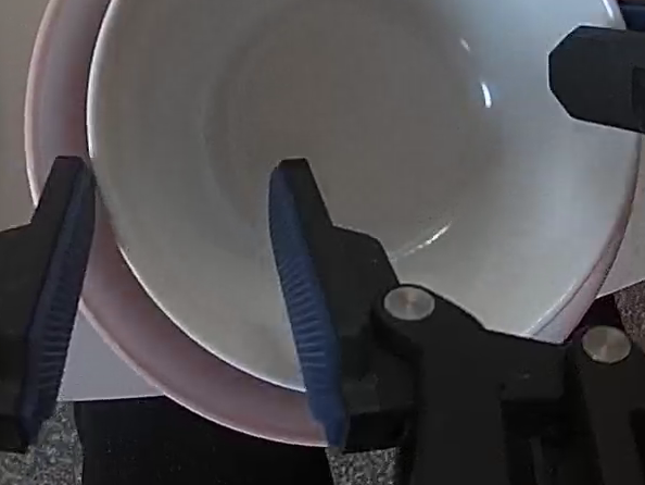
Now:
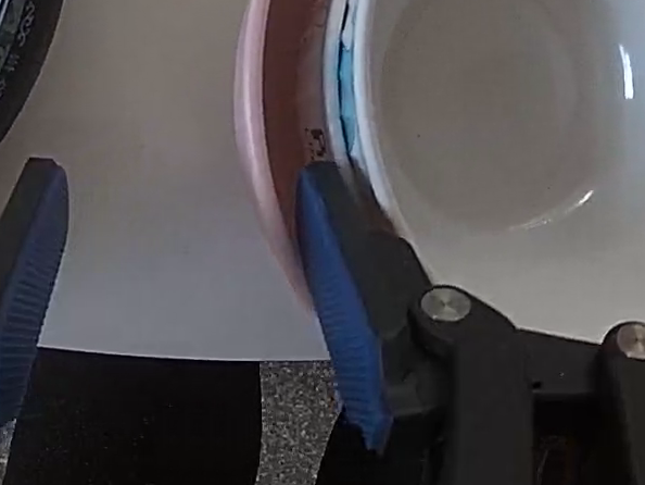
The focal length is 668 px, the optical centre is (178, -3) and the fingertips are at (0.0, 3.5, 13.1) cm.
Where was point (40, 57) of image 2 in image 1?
out of view
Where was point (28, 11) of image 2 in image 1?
out of view
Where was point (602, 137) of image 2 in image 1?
[480, 137]
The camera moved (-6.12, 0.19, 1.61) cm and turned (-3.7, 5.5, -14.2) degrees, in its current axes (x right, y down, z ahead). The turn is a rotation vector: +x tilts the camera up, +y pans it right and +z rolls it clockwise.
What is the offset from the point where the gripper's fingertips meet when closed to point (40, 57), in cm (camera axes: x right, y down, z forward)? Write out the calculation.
Same point in image 1: out of view, so can't triangulate
Depth by eye ≈ 16.3 cm
Right of the camera = (x − centre x) × depth ÷ focal length = (40 − 178) × 16.3 ÷ 668 = -3.4 cm
Down from the camera = (y − centre y) × depth ÷ focal length = (57 − (-3)) × 16.3 ÷ 668 = 1.5 cm
Offset = (right, down, depth) − fingertips = (-3.4, 1.5, 16.3) − (0.0, 3.5, 13.1) = (-3.4, -2.0, 3.2) cm
Is that point where the fingertips would close? no
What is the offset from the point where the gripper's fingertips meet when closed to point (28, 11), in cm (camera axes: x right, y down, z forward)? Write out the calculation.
Same point in image 1: out of view, so can't triangulate
Depth by eye ≈ 16.0 cm
Right of the camera = (x − centre x) × depth ÷ focal length = (28 − 178) × 16.0 ÷ 668 = -3.6 cm
Down from the camera = (y − centre y) × depth ÷ focal length = (11 − (-3)) × 16.0 ÷ 668 = 0.3 cm
Offset = (right, down, depth) − fingertips = (-3.6, 0.3, 16.0) − (0.0, 3.5, 13.1) = (-3.6, -3.2, 2.9) cm
Is that point where the fingertips would close? no
